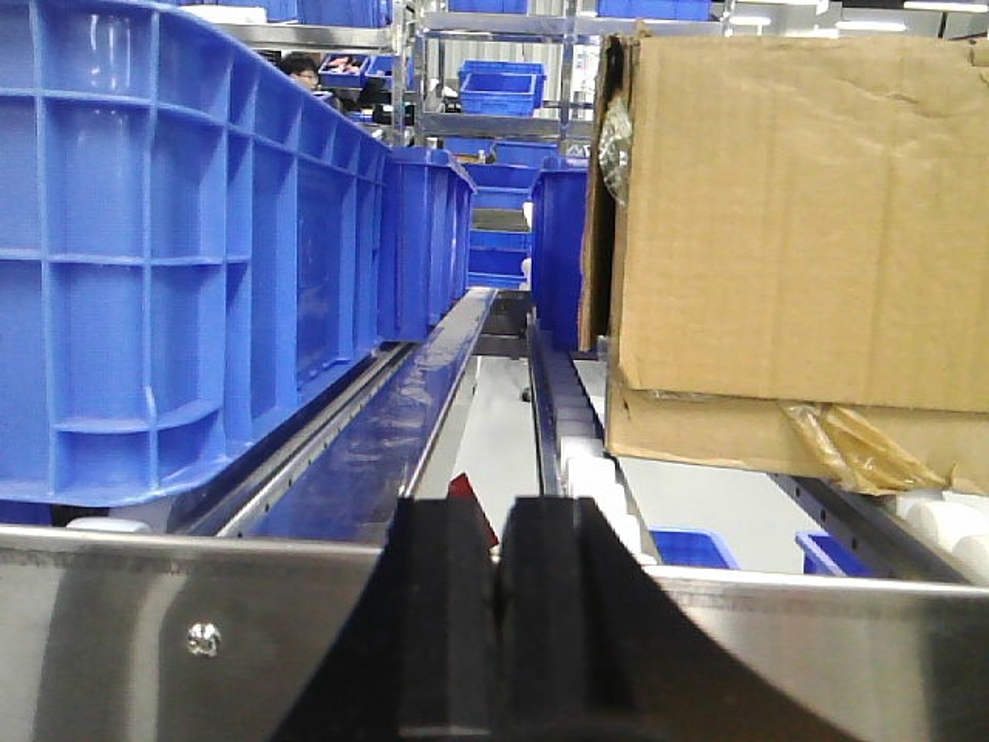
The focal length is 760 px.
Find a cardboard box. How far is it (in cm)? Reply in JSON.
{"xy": [788, 234], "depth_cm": 33.1}
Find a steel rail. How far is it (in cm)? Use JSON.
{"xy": [187, 619], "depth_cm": 18.8}
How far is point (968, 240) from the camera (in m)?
0.321
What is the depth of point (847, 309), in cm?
33.2
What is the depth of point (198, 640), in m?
0.188
